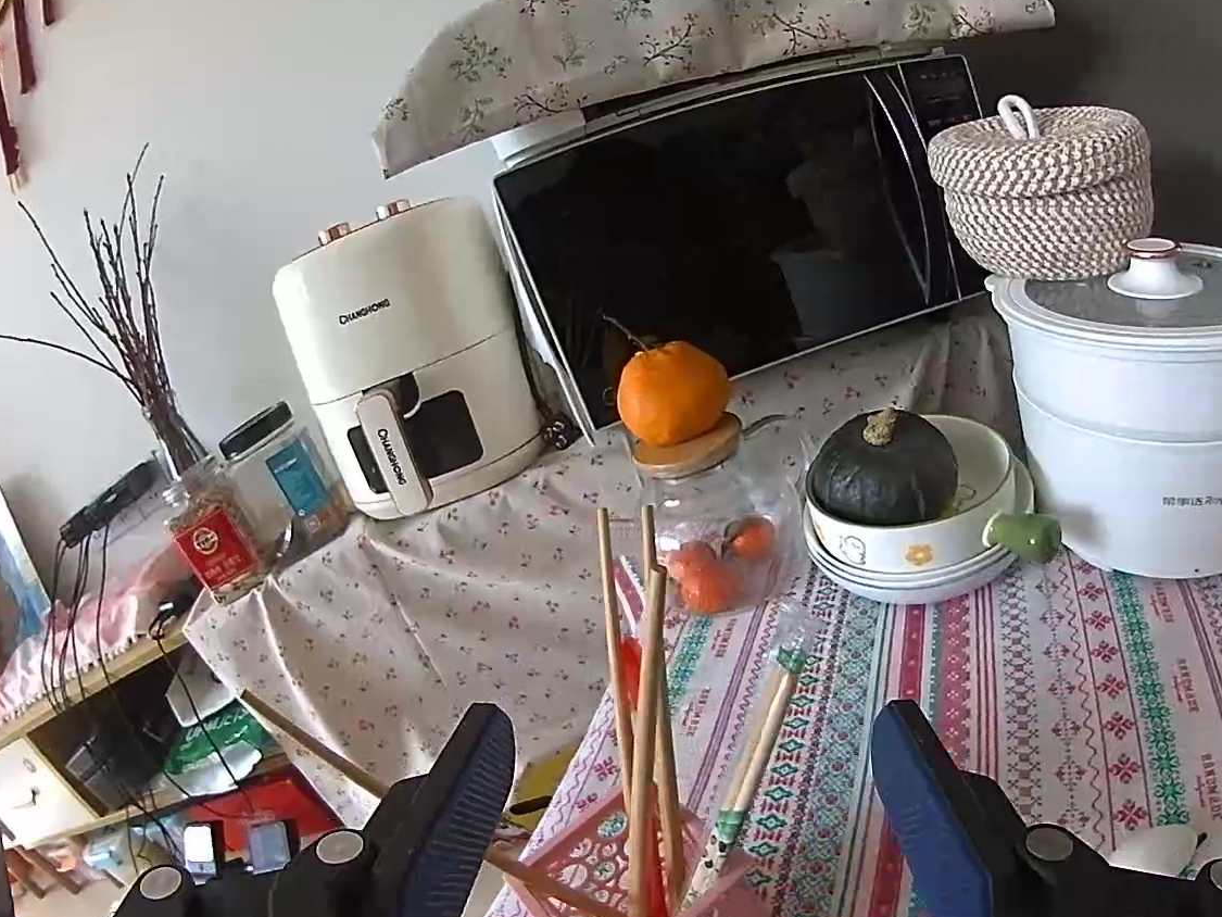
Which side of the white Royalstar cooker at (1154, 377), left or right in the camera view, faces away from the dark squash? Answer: Right.
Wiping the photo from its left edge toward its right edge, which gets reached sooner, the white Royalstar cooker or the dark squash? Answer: The dark squash.
